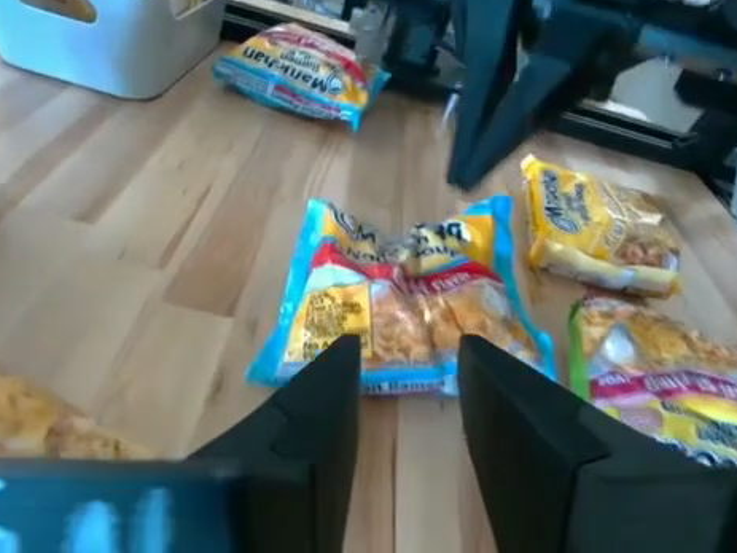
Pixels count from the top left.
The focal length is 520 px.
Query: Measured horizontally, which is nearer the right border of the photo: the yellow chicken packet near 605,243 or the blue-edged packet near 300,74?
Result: The yellow chicken packet.
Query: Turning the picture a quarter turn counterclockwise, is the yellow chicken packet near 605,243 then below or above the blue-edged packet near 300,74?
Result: Above.
